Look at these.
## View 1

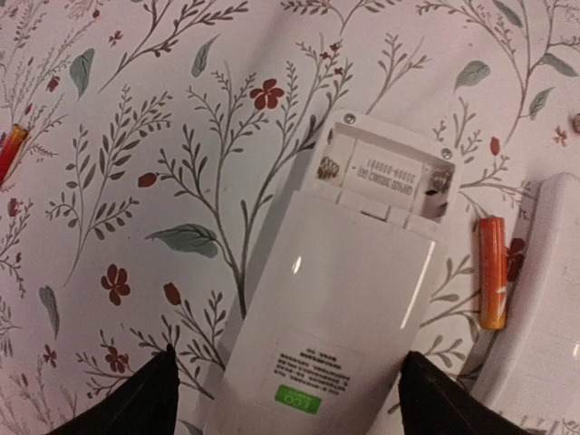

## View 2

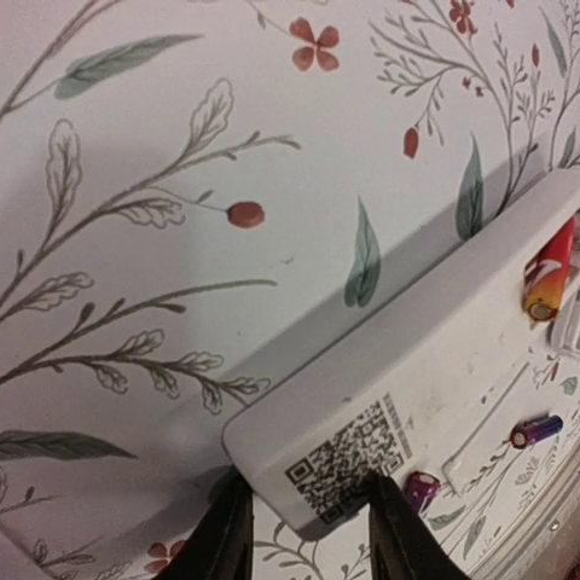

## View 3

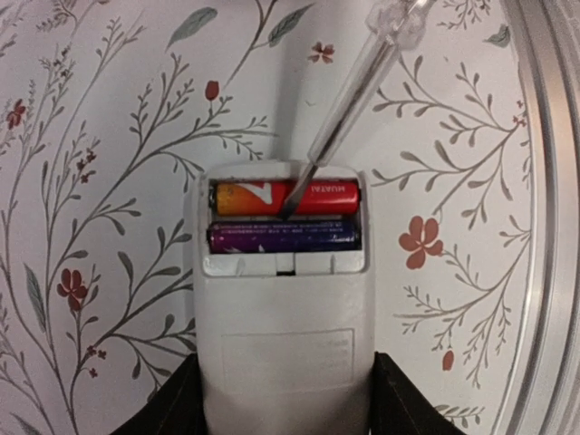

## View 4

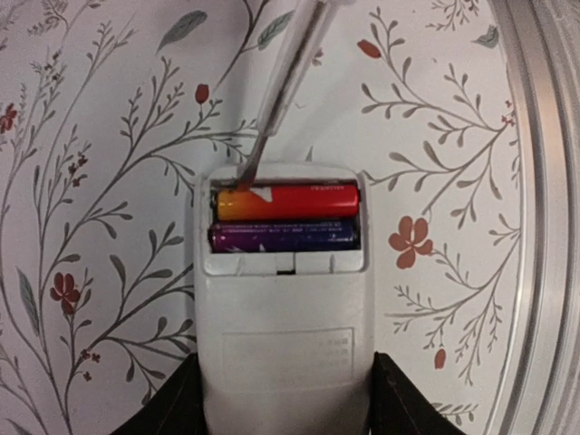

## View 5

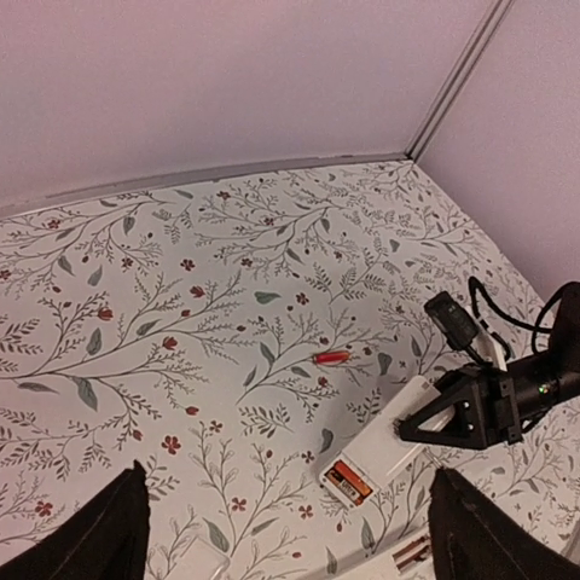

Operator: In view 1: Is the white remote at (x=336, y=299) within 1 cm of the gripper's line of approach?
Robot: No.
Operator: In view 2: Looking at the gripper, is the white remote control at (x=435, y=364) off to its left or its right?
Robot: Right.
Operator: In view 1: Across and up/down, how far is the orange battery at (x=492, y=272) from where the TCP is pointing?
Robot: 7.6 cm right, then 2.5 cm up.
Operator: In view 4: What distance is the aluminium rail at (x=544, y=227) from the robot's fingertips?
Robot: About 13.1 cm.
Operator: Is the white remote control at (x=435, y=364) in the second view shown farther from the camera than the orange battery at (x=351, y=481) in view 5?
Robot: No.
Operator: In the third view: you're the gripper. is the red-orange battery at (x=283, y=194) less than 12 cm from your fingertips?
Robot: Yes.
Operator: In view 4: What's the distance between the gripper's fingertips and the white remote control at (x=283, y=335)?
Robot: About 2.1 cm.
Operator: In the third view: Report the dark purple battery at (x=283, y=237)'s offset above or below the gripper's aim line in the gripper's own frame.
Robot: 4.3 cm up.
